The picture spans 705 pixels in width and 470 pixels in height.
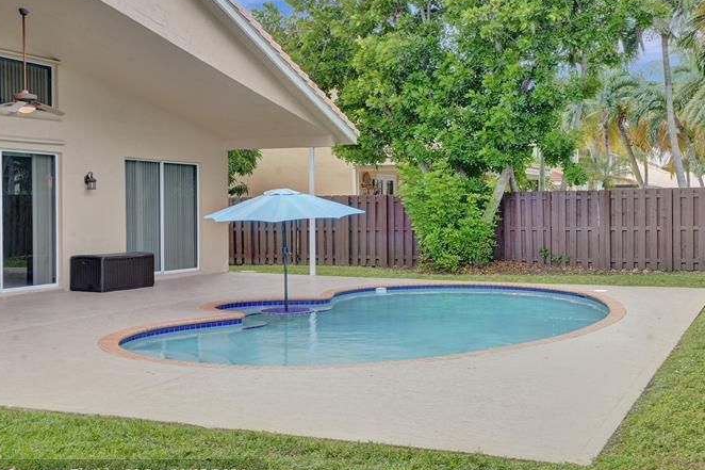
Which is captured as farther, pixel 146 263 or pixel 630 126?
pixel 630 126

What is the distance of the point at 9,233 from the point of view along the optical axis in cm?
1196

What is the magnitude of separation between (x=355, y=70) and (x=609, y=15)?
667 centimetres

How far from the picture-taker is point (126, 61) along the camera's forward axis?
1241 centimetres

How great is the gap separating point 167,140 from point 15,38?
4.17 m

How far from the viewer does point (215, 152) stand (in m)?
16.9

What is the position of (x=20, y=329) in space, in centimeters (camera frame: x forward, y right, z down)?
(914, -409, 117)

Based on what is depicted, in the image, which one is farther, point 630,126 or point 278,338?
point 630,126

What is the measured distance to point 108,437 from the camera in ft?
15.5

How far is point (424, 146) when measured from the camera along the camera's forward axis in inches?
703

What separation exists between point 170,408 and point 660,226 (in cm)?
1364

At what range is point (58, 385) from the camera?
6.30 metres

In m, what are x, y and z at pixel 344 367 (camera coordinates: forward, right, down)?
(7.16, -0.08, 1.27)

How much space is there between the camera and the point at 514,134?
16.5 m

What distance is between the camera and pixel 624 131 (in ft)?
118

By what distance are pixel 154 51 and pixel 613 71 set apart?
983 inches

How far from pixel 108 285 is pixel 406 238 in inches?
324

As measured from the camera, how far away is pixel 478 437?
190 inches

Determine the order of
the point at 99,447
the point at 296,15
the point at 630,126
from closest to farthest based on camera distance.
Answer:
the point at 99,447
the point at 296,15
the point at 630,126

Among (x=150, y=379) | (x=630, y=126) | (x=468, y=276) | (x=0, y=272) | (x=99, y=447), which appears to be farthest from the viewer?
(x=630, y=126)

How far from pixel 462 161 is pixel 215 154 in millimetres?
5719

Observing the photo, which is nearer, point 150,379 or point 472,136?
point 150,379

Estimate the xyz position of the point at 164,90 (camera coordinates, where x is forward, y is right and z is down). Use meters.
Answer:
(13.80, -3.52, -2.72)
